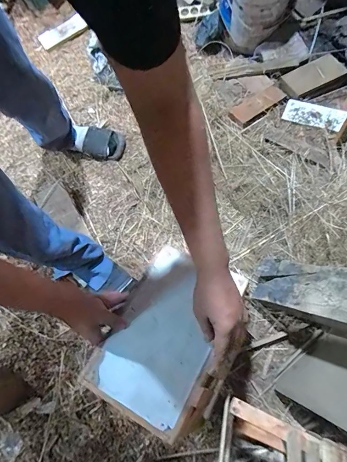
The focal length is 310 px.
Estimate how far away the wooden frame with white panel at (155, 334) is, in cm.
55.7
